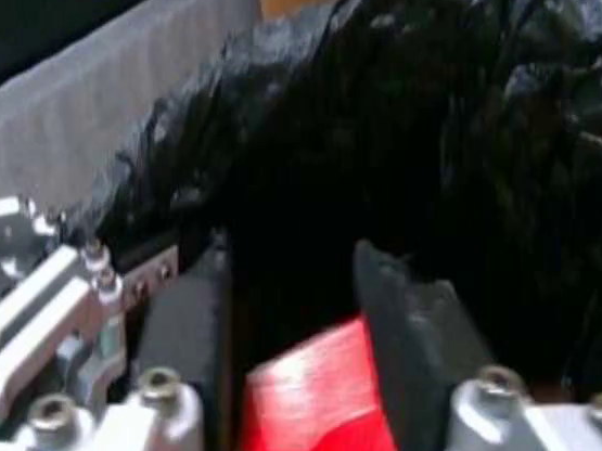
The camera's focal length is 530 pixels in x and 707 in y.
- camera range to point (266, 138) (centimeters): 18.4
- point (75, 188) range from camera (centimeters): 61.0
- point (62, 128) or point (11, 376) in front: point (11, 376)
- point (170, 178) distance from viewpoint (centimeters): 18.0
- point (11, 390) depth from viewpoint (centimeters): 12.6
- point (14, 299) range from camera (centimeters): 14.1
- spatial distance point (11, 390) to point (170, 178) (centimeters): 7.5
